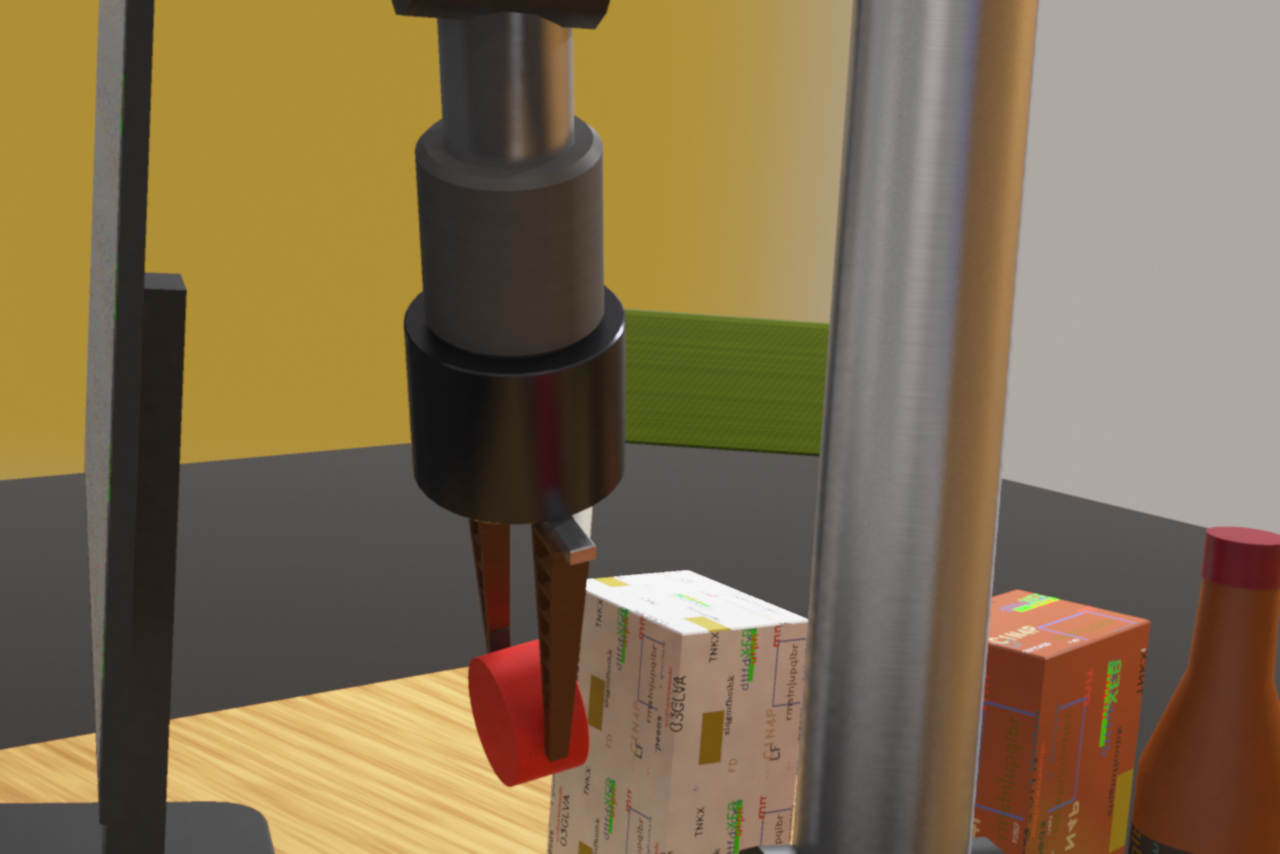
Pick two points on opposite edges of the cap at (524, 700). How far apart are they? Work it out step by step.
Physical size ≈ 4.9 cm
Edges: (509, 648), (548, 775)
Size in pixels = √((548 - 509)² + (775 - 648)²) = 133 px
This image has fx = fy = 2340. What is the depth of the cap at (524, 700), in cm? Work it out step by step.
Depth = focal length · physical size / size in pixels = 2340 · 4.9 / 133 = 86.2 cm
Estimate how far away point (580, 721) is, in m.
0.866
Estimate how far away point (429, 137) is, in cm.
75.4
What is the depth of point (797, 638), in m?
0.983
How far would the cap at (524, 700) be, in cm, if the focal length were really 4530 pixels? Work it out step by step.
Depth = focal length · physical size / size in pixels = 4530 · 4.9 / 133 = 166.9 cm
